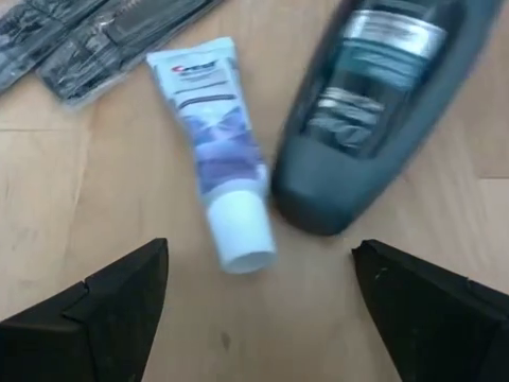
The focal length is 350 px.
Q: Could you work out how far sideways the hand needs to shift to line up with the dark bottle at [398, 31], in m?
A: 0.036 meters to the right
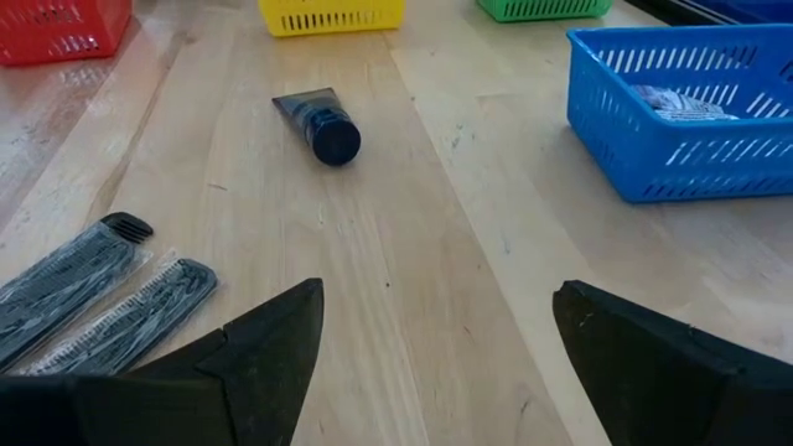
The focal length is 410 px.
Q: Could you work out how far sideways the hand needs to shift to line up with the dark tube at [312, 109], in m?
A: 0.063 meters to the left
